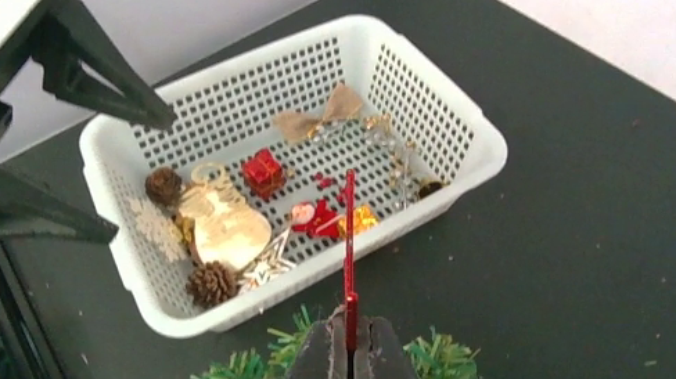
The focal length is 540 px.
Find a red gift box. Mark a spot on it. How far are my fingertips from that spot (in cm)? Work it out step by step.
Where the fingertips would meet: at (349, 347), depth ≈ 9.6 cm
Red gift box: at (263, 172), depth ≈ 56.8 cm
Ahead = object depth − fingertip depth = 56.8 − 9.6 = 47.2 cm
Right of the fingertips ≈ -7.6 cm
Down from the fingertips ≈ -2.0 cm
Distance = √(ahead² + right² + down²) = √(47.2² + (-7.6)² + (-2.0)²) = 47.8 cm
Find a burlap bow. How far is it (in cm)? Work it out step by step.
Pixel: (298, 126)
Edges: (282, 131), (356, 95)
Apparent size = √((356 − 282)² + (131 − 95)²) = 82 px
Actual size ≈ 10.2 cm
Distance from the camera = focal length × actual size / apparent size = 540 × 10.2 / 82 = 67.2 cm
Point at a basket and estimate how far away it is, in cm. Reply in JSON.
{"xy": [226, 103], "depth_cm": 59.6}
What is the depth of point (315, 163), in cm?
61.5
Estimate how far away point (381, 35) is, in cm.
60.5
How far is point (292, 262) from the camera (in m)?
0.546
